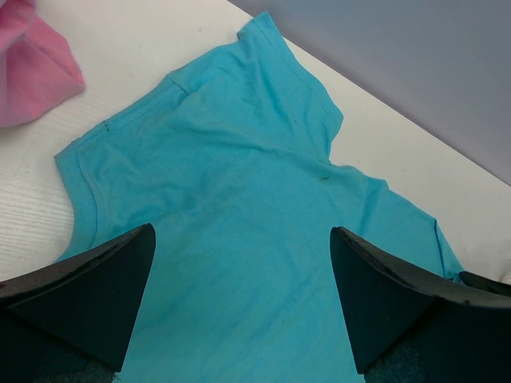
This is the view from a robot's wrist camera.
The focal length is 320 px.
Q: you're the gripper. is the cloth near column 215, row 159 less than 40 cm from your fingertips?
a) No b) Yes
A: b
